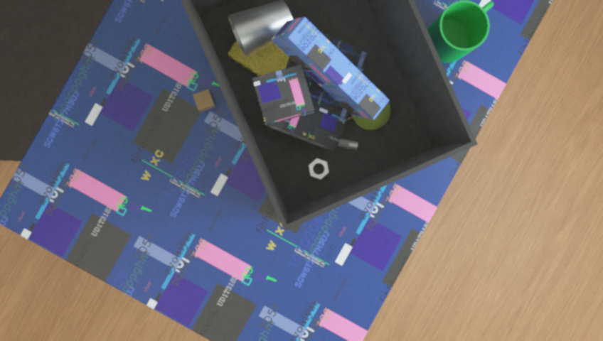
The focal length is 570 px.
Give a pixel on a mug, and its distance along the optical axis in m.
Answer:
(459, 30), 1.028 m

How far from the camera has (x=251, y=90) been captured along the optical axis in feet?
3.350

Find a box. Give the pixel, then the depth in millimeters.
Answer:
(283, 94), 884 millimeters

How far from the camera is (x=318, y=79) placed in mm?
900

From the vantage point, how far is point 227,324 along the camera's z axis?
1023mm

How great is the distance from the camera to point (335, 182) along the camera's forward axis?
102.4 cm

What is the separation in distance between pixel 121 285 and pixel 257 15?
526 mm

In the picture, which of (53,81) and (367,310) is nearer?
(367,310)

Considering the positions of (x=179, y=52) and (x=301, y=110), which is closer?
(x=301, y=110)

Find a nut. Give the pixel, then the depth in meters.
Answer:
(323,173), 1.006 meters

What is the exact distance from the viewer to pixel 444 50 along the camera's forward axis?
95.8 centimetres

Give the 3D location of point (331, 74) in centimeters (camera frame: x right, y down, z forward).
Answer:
(4.4, -14.2, 84.1)

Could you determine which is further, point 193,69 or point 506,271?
point 506,271

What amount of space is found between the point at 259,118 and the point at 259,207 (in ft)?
0.517

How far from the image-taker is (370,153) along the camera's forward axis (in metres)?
1.025

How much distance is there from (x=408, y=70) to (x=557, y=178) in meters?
1.045

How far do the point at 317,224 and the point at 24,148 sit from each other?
978 mm

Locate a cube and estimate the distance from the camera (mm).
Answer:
(204, 100), 993 mm

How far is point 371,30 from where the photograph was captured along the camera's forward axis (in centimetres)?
102.5

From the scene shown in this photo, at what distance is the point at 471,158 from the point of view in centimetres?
178.0

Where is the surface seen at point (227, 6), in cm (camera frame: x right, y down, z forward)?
(-13.2, -29.2, 102.0)
